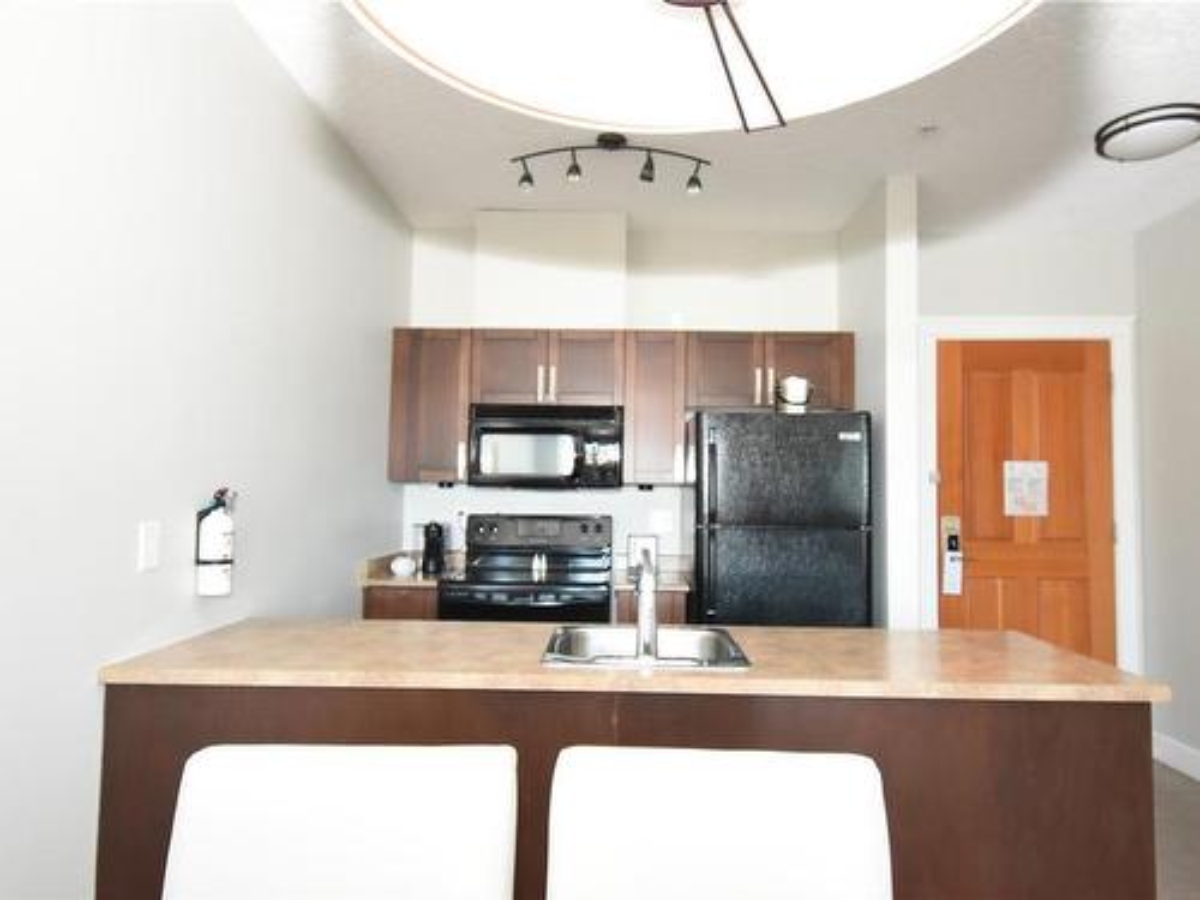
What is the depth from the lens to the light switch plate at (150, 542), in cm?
166.4
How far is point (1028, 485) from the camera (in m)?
3.625
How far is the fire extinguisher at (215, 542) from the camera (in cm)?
186.8
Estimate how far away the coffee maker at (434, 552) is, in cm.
342.6
